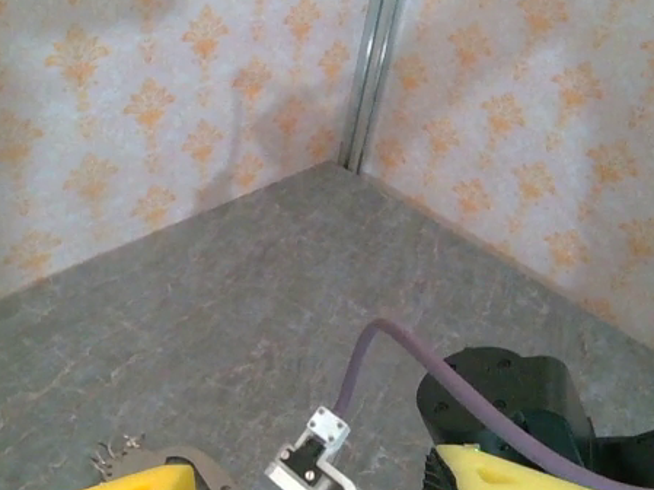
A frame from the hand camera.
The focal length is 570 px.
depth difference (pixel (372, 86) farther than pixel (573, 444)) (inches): 22.7
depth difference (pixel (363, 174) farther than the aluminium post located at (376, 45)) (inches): 4.8
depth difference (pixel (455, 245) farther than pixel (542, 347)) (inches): 5.0
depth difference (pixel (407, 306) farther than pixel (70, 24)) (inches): 6.3
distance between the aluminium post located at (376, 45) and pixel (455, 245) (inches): 11.4
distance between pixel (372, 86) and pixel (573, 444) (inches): 25.8
